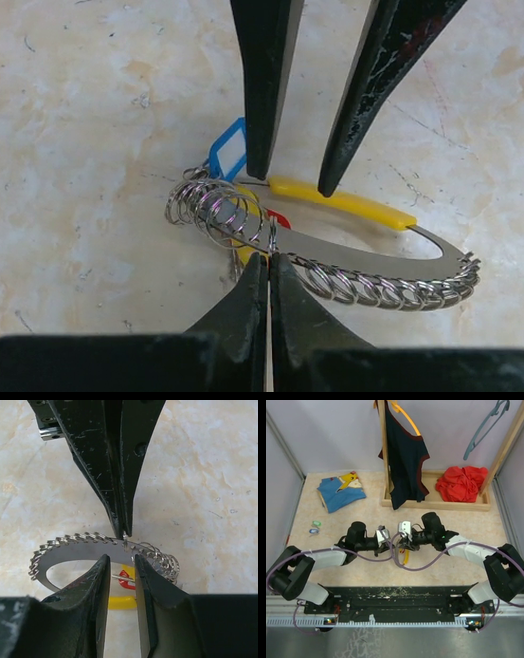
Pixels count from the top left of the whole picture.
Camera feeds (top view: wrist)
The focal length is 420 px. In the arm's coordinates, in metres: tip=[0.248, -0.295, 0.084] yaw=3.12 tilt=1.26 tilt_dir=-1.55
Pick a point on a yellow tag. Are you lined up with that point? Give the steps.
Yellow tag: pixel (348, 203)
Spot straight below the gripper: (287, 300)
Gap right in the image ≈ 0.034 m
Gap up in the image ≈ 0.050 m
Image right, in the arm's axes = (cos(yaw), sin(yaw)) = (cos(3.12), sin(3.12)) = (-1.000, 0.022)
Image up, in the arm's axes = (-sin(yaw), cos(yaw)) = (-0.022, -1.000)
Move = gap right × image right + gap up × image up = 0.034 × (-1.000, 0.022) + 0.050 × (-0.022, -1.000) = (-0.035, -0.049) m
New position = tip + move = (0.248, -0.295) + (-0.035, -0.049) = (0.213, -0.344) m
Distance to move = √((-0.035)² + (-0.049)²) = 0.060 m
Lined up (within 0.02 m)? 0.060 ≥ 0.02, so no
